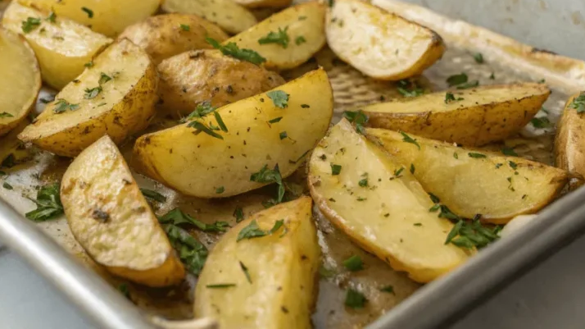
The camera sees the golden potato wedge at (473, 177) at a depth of 0.465 m.
